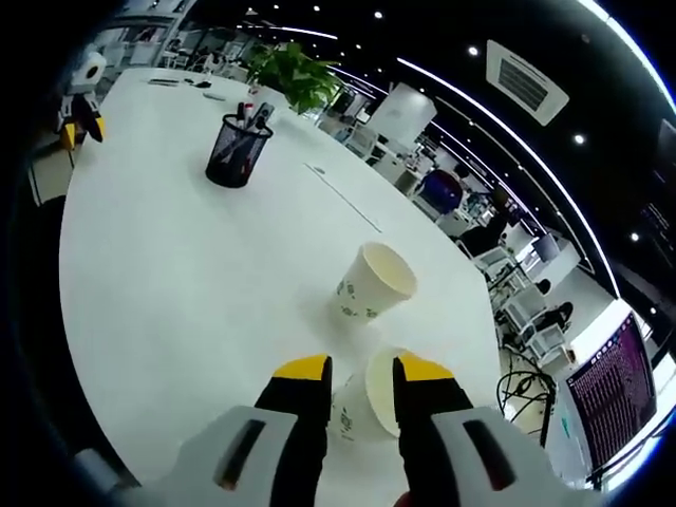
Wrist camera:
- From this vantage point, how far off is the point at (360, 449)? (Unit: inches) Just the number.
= 5.8
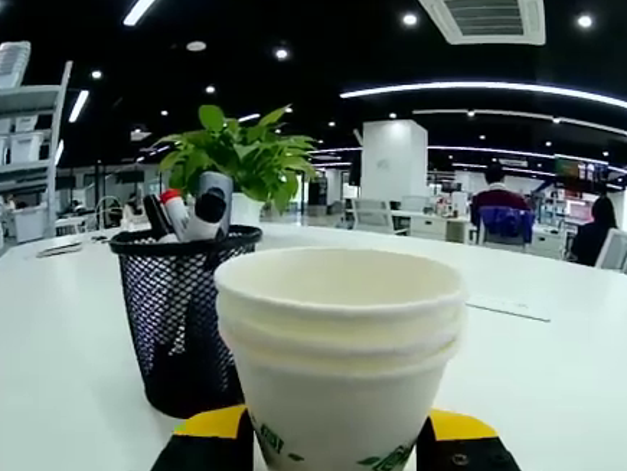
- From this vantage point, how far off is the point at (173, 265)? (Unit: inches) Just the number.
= 5.0
